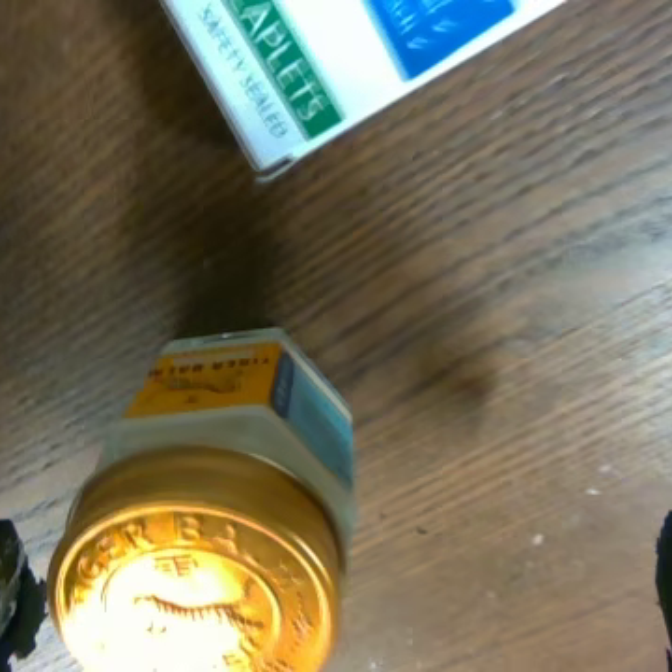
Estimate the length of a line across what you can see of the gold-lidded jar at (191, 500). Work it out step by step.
True size ~ 4.0 cm
Opposite edges: (73, 500), (353, 500)
Size in pixels = 353 - 73 = 280 px
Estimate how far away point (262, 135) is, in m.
0.078
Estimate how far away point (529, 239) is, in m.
0.110
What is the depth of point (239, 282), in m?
0.115
